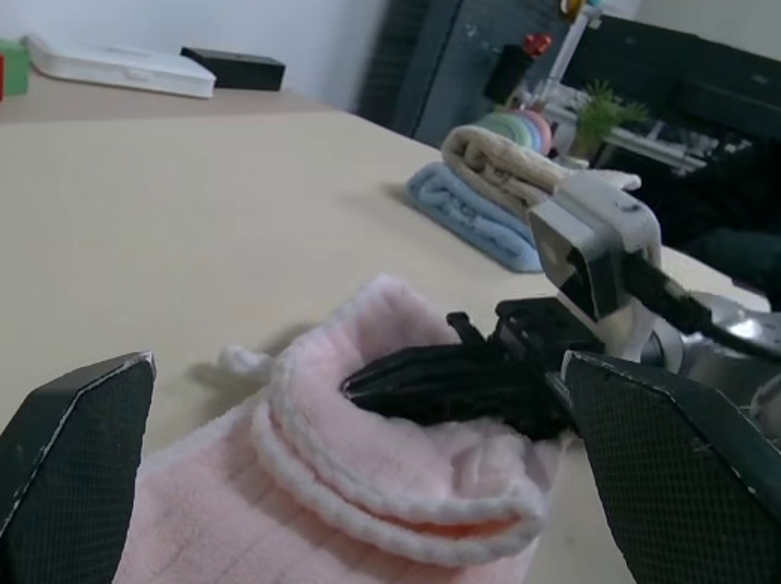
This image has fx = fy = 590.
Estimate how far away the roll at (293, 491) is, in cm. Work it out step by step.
Physical span ≈ 13.6 cm
Endpoints: (153, 454), (532, 556)
Span in the image = sqrt((532 - 153)^2 + (556 - 454)^2) = 392 px
Distance from the camera = focal length * physical span / span in the image = 590 * 13.6 / 392 = 20.5 cm
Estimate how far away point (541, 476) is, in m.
0.23
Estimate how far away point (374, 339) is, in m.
0.28
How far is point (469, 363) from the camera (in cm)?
25.9
